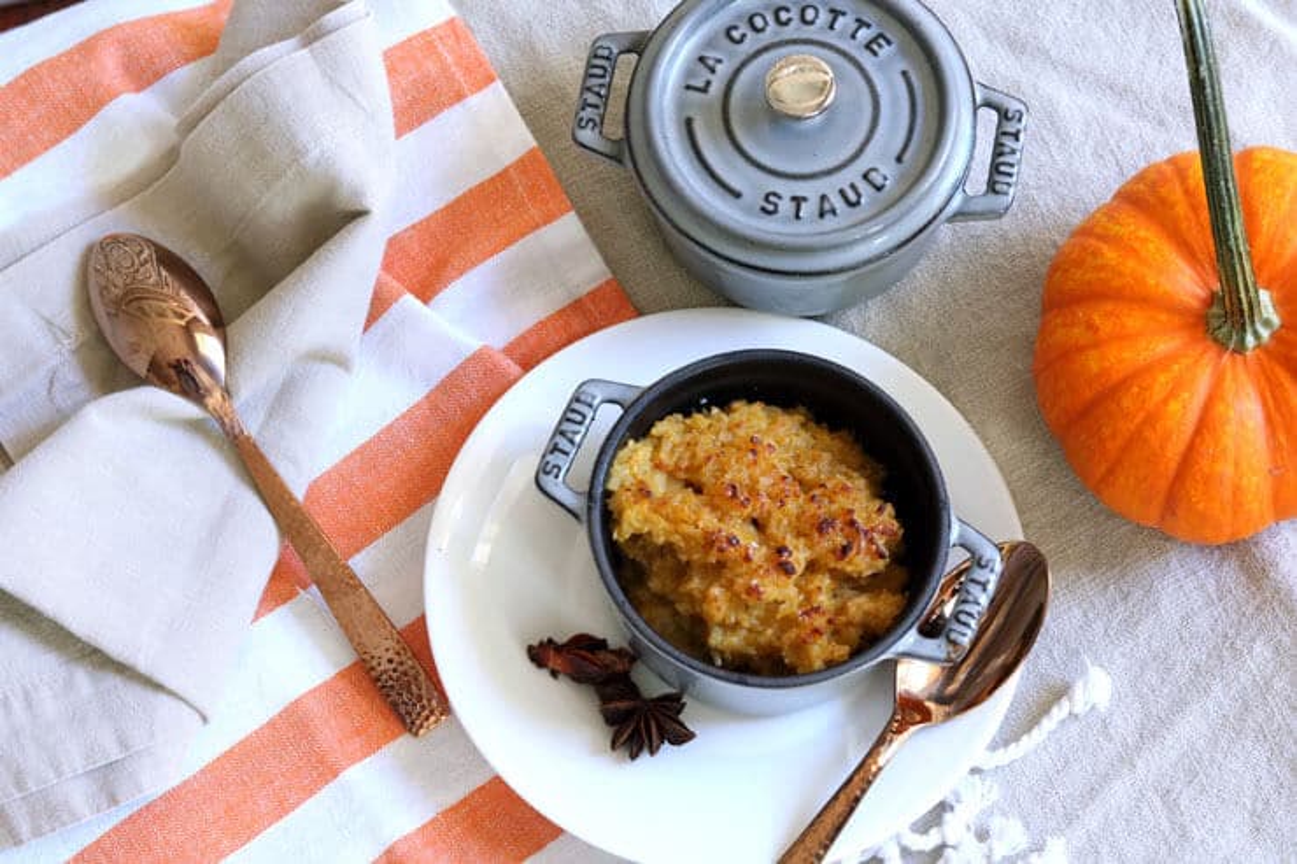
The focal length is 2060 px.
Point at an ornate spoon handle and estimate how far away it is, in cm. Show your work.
Position in the image: (347, 598)
Edges: (228, 426), (432, 728)
Apparent span = √((432 - 228)² + (728 - 426)²) = 364 px
Actual span ≈ 11.3 cm
Distance = focal length × actual span / apparent span = 2060 × 11.3 / 364 = 64.0 cm
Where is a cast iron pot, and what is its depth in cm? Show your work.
Position in the image: (831, 410)
Edges: (561, 417), (985, 603)
Apparent span = √((985 - 561)² + (603 - 417)²) = 463 px
Actual span ≈ 13.7 cm
Distance = focal length × actual span / apparent span = 2060 × 13.7 / 463 = 61.0 cm
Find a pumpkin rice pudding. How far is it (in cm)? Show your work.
Position in the image: (756, 538)
Edges: (616, 458), (896, 616)
Apparent span = √((896 - 616)² + (616 - 458)²) = 322 px
Actual span ≈ 9.4 cm
Distance = focal length × actual span / apparent span = 2060 × 9.4 / 322 = 60.1 cm
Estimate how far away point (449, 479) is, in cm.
63.8
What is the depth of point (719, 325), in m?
0.656
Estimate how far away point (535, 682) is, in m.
0.624
